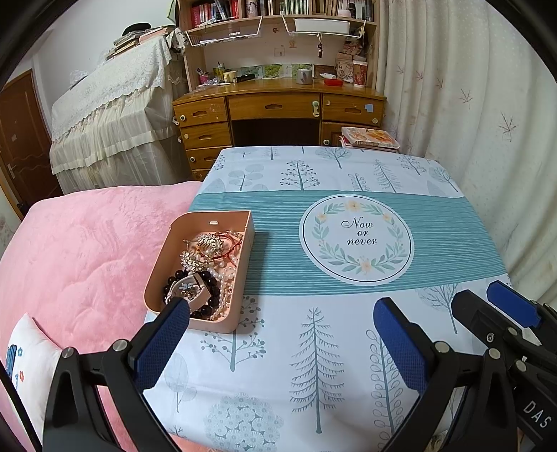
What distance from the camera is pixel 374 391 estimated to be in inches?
7.27

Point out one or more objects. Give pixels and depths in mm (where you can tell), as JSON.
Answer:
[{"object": "box", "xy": [208, 224], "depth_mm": 361}, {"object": "jewelry", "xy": [206, 270], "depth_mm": 303}, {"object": "pink blanket", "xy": [84, 245]}]

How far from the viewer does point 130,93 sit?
956 mm

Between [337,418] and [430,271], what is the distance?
0.860ft

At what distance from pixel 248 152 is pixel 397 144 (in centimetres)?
70.5

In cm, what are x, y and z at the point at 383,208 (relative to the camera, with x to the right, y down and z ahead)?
(20.7, -3.7, 40.0)

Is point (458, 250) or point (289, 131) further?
point (289, 131)

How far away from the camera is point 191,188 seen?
70.4cm

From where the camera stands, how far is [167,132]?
46.30 inches

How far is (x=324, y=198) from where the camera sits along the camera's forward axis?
0.424 meters

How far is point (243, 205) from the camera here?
0.424 m

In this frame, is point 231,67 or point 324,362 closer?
point 324,362

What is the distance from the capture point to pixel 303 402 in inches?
7.33

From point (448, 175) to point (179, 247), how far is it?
70.1 cm

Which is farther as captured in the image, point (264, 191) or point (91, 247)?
point (91, 247)

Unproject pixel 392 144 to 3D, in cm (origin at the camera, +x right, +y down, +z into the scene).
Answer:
(50.5, -36.9, 83.8)

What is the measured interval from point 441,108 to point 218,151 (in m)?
1.183

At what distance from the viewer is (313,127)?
1.140 metres
